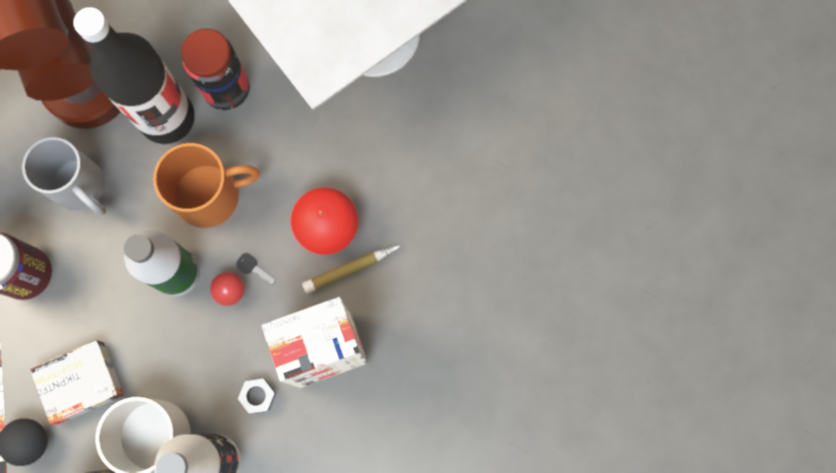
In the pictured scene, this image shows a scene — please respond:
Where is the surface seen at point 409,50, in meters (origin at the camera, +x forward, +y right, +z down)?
(1.278, -0.011, -0.247)

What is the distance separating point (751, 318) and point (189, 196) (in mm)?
733

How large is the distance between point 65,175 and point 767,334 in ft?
3.019

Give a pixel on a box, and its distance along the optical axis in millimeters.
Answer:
(77, 382), 1172 millimeters

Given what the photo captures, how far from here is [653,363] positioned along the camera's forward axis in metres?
1.204

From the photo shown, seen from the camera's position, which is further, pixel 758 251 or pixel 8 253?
pixel 758 251

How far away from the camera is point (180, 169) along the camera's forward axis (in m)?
1.227

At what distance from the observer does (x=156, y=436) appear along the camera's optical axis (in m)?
1.184

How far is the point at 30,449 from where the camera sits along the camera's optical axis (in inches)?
44.79

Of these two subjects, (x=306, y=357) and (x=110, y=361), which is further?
(x=110, y=361)

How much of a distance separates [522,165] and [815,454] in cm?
51.0

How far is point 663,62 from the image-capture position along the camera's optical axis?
128.2 centimetres

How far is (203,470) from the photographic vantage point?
3.349 ft

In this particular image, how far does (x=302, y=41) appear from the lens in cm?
112.6

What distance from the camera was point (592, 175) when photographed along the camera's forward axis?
49.27 inches

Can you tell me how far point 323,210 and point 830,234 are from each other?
648mm

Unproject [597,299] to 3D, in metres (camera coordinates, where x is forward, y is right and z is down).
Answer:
(1.220, 0.228, 0.079)

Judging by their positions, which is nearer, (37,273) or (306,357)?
(306,357)
